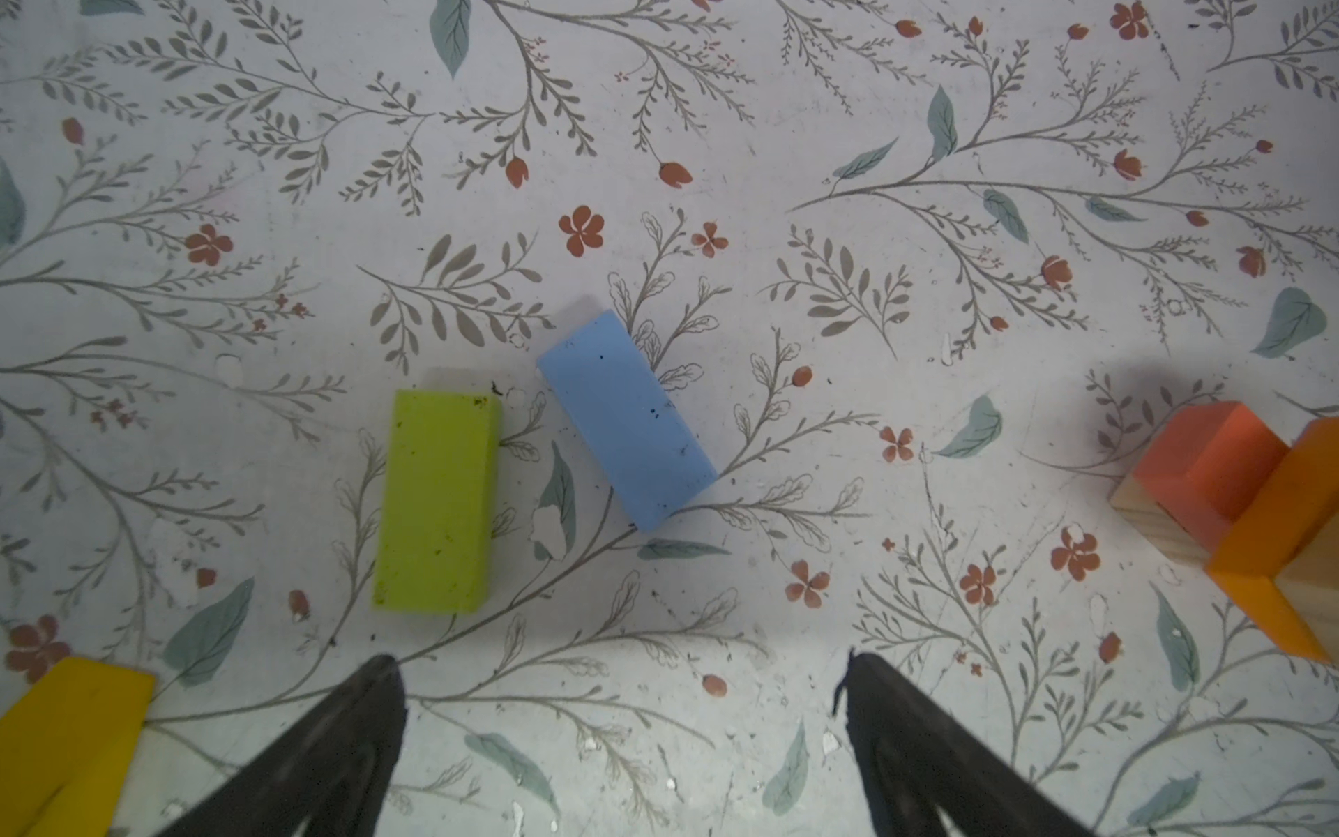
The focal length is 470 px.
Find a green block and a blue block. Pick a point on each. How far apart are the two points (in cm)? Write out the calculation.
Green block: at (443, 425), depth ≈ 14.1 cm
Blue block: at (597, 370), depth ≈ 14.6 cm
Gap across the image ≈ 4.8 cm
Depth gap = 14.6 - 14.1 = 0.5 cm
Distance = √(gap across the image² + depth gap²) = √(4.8² + 0.5²) = 4.8 cm
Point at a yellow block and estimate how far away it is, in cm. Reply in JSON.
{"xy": [77, 699], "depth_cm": 13.3}
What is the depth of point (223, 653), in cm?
14.4
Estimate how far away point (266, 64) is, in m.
0.172
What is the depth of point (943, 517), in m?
0.159
